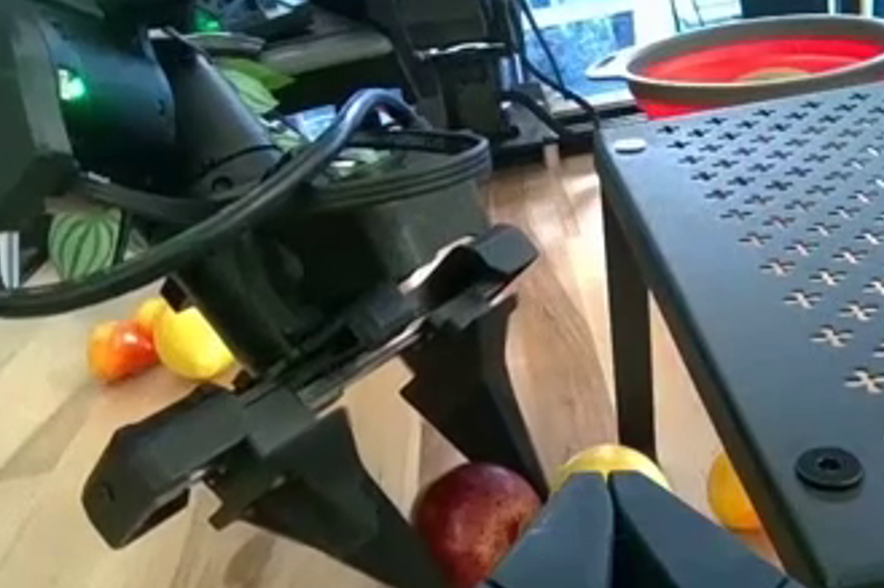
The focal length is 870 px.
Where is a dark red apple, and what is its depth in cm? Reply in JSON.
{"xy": [474, 511], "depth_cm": 28.8}
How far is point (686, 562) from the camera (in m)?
0.079
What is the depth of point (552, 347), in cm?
47.0
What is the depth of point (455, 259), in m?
0.328
